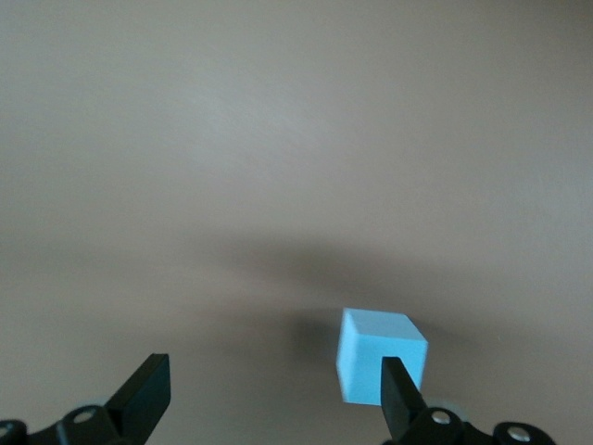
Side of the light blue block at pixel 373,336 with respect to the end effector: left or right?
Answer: right
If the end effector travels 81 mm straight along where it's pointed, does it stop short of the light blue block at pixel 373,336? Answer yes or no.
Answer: yes
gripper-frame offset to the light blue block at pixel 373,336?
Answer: right 66 mm, then down 29 mm, then forward 103 mm
